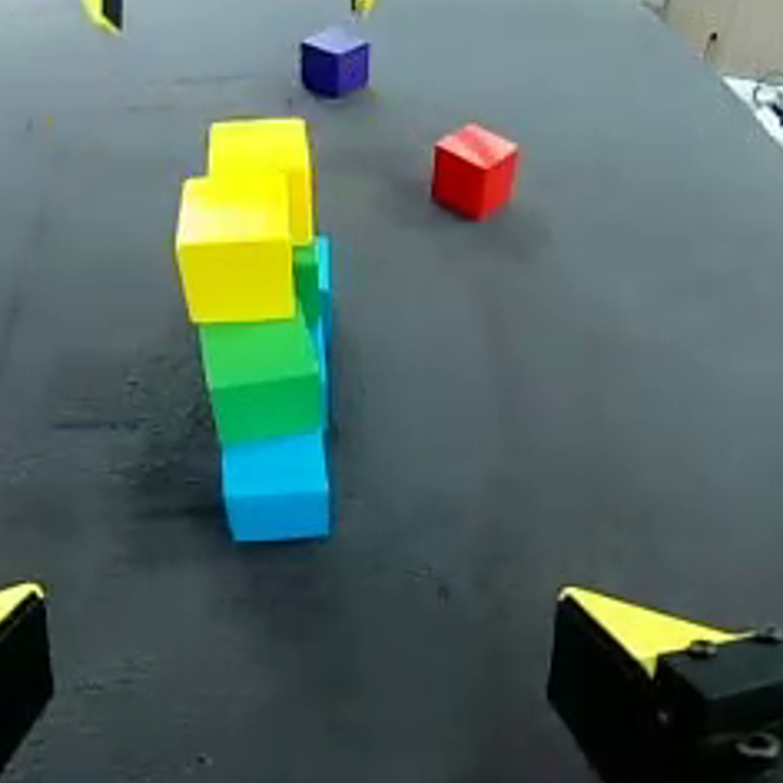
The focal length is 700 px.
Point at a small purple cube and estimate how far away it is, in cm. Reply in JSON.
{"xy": [336, 61], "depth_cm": 38.8}
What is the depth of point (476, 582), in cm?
20.7
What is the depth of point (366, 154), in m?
0.365
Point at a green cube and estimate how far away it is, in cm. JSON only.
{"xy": [260, 363], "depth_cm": 19.0}
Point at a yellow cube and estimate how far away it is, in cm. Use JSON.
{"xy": [233, 220], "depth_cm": 18.5}
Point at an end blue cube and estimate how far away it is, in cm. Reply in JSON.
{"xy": [277, 479], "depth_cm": 19.8}
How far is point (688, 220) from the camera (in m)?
0.329
